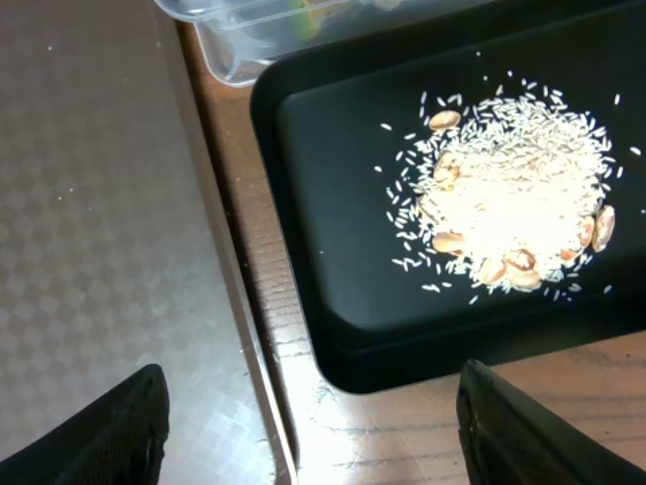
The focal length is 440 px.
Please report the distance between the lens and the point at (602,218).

About 27.1 centimeters.

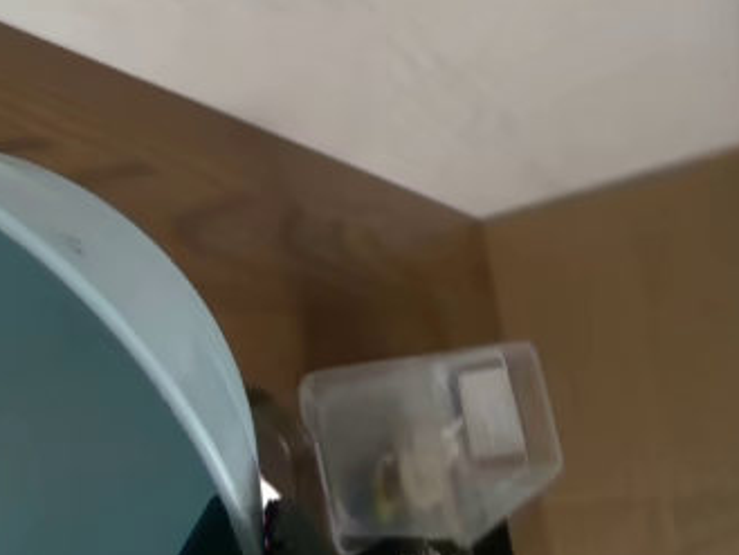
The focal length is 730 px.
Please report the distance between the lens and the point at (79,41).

About 42.0 centimeters.

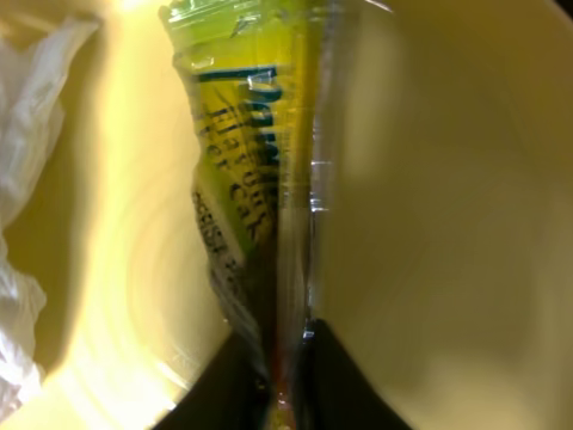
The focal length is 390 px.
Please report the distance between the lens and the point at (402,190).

About 10.1 centimeters.

